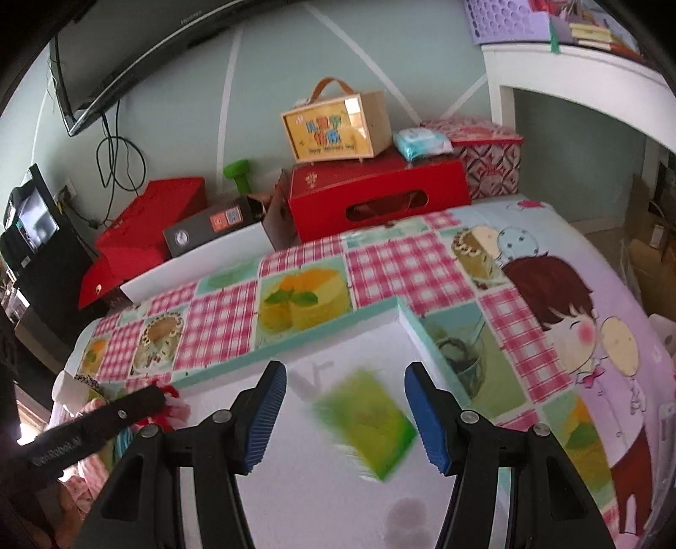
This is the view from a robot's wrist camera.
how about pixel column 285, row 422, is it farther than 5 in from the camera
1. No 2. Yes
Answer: 2
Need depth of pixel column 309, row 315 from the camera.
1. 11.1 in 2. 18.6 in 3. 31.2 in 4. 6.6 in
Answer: 1
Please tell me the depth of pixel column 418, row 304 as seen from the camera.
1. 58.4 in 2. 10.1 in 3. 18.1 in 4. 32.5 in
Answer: 2
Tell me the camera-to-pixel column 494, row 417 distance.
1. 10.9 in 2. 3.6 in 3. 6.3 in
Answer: 3
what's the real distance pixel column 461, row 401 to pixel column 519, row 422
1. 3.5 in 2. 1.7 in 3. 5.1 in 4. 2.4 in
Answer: 4
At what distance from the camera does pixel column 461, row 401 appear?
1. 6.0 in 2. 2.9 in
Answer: 1
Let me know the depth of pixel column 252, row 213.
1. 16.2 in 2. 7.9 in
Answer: 1
